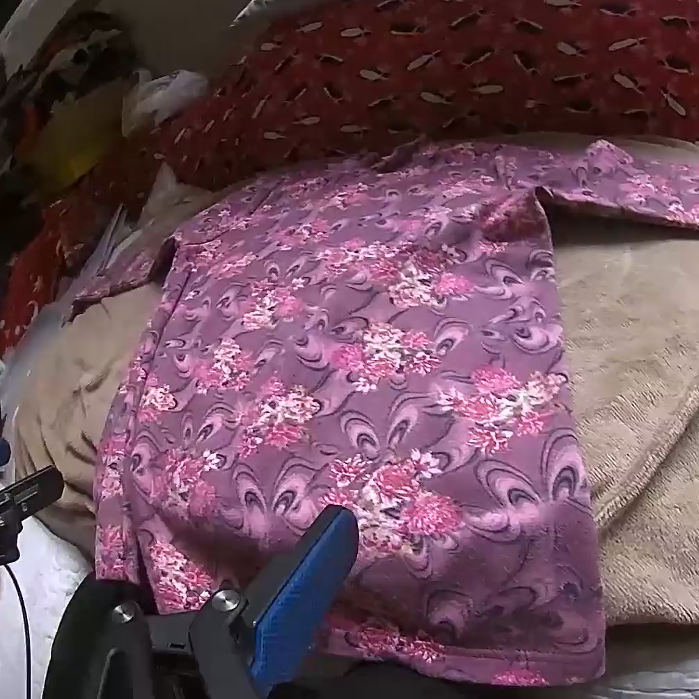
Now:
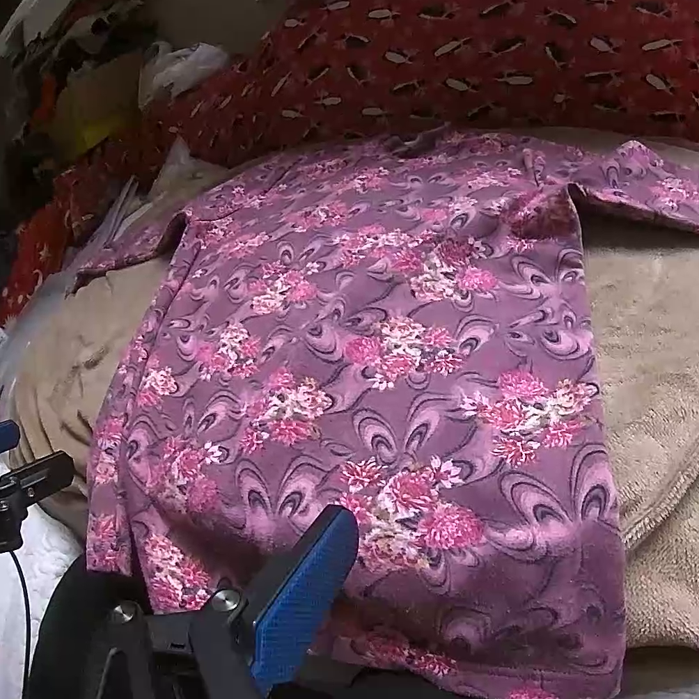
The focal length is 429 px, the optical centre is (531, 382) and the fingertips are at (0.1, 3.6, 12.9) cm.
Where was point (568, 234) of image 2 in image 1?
[538, 236]
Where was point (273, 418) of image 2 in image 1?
[266, 424]
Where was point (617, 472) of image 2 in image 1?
[588, 455]
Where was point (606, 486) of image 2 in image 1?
[575, 467]
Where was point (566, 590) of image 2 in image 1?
[543, 568]
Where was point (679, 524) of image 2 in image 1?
[652, 503]
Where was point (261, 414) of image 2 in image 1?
[254, 421]
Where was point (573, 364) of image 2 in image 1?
[543, 357]
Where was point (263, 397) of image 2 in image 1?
[256, 406]
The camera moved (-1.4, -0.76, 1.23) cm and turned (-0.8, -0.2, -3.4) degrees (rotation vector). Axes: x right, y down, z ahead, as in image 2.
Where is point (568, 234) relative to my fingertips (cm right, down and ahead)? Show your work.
In image 1: (538, 236)
Lens distortion: small
Corrected for the turn = (538, 236) rotated by (0.8, 0.2, 3.4) degrees = (548, 230)
Shift in x = 548 - 568 = -20 px
Pixels from centre = 548 - 531 = 17 px
Depth = (focal length * move right - pixels from centre * move ahead) / shift = (429 * (-1.4) - 17 * 1.23) / (-20) = (-600.6 - 20.91) / (-20) = -621.51 / (-20) = 31.1 cm
Right of the camera ≈ 2.8 cm
Down from the camera ≈ -11.2 cm
From the fingertips = (right, down, depth) - fingertips = (2.8, -11.2, 31.1) - (0.1, 3.6, 12.9) = (2.7, -14.8, 18.2) cm
Would the fingertips close on that exact spot? no
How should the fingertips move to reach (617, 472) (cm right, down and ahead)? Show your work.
In image 1: (588, 455)
Lens distortion: small
Corrected for the turn = (588, 455) rotated by (0.8, 0.2, 3.4) degrees = (585, 452)
Shift in x = 585 - 617 = -32 px
Pixels from centre = 585 - 531 = 54 px
Depth = (focal length * move right - pixels from centre * move ahead) / shift = (429 * (-1.4) - 54 * 1.23) / (-32) = (-600.6 - 66.42) / (-32) = -667.02 / (-32) = 20.8 cm
Right of the camera ≈ 4.3 cm
Down from the camera ≈ 4.5 cm
From the fingertips = (right, down, depth) - fingertips = (4.3, 4.5, 20.8) - (0.1, 3.6, 12.9) = (4.2, 0.9, 7.9) cm
Would the fingertips close on that exact spot? no
